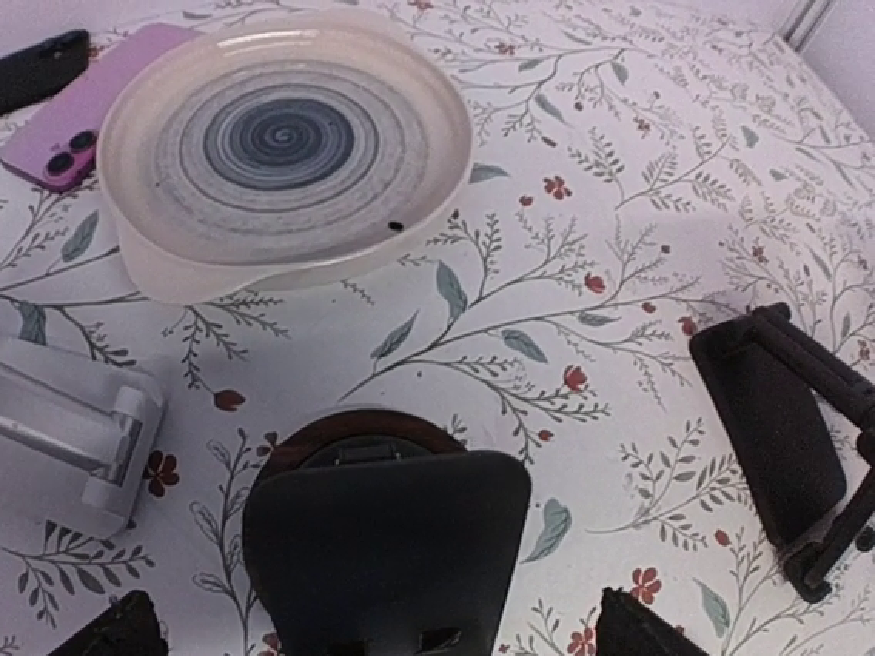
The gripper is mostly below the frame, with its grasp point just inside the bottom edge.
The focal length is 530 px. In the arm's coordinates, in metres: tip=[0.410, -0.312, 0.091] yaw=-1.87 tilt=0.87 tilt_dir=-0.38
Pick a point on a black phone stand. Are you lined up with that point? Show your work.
Black phone stand: at (379, 547)
Where the gripper would land if lowered straight down: (363, 615)
Offset right in the picture ~ 0.002 m
Offset up in the picture ~ 0.017 m
Picture right, in the arm's axes = (cos(yaw), sin(yaw)) = (cos(-1.87), sin(-1.87)) = (-0.295, -0.956)
Picture up, in the arm's axes = (-sin(yaw), cos(yaw)) = (0.956, -0.295)
Move = offset right * picture right + offset up * picture up = 0.002 * (-0.295, -0.956) + 0.017 * (0.956, -0.295) = (0.016, -0.007) m
Goal = tip + move = (0.410, -0.312) + (0.016, -0.007) = (0.426, -0.319) m
Distance to move = sqrt(0.016**2 + (-0.007)**2) = 0.017 m
Lined up (within 0.02 m)? 0.017 < 0.02, so yes
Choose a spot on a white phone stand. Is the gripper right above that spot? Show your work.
White phone stand: at (48, 430)
Where the gripper would land if lowered straight down: (363, 615)
Offset right in the picture ~ -0.104 m
Offset up in the picture ~ 0.049 m
Picture right, in the arm's axes = (cos(yaw), sin(yaw)) = (cos(-1.87), sin(-1.87)) = (-0.295, -0.956)
Picture up, in the arm's axes = (-sin(yaw), cos(yaw)) = (0.956, -0.295)
Move = offset right * picture right + offset up * picture up = -0.104 * (-0.295, -0.956) + 0.049 * (0.956, -0.295) = (0.078, 0.085) m
Goal = tip + move = (0.410, -0.312) + (0.078, 0.085) = (0.488, -0.227) m
Distance to move = sqrt(0.078**2 + 0.085**2) = 0.115 m
Lined up (within 0.02 m)? 0.115 >= 0.02, so no
